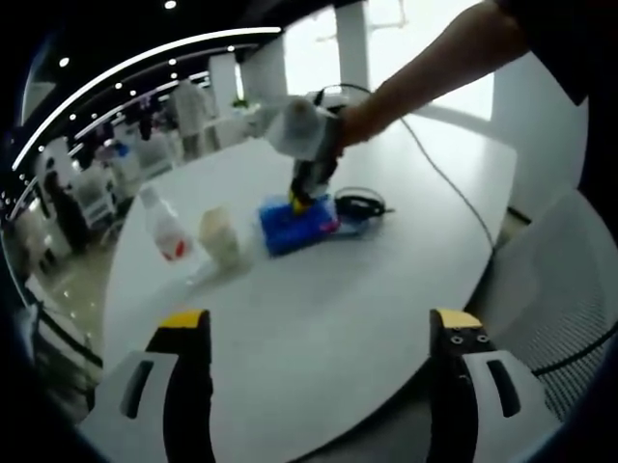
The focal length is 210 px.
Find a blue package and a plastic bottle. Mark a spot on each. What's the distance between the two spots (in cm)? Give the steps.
Blue package: at (288, 231), depth ~ 33.4 cm
Plastic bottle: at (172, 241), depth ~ 23.2 cm
Offset across the image ~ 15.3 cm
Depth offset = 33.4 - 23.2 = 10.2 cm
Straight-line distance = sqrt(offset across the image**2 + depth offset**2) = sqrt(15.3**2 + 10.2**2) = 18.4 cm
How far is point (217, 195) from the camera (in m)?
0.53
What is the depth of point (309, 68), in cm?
309.8
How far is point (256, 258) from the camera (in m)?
0.33
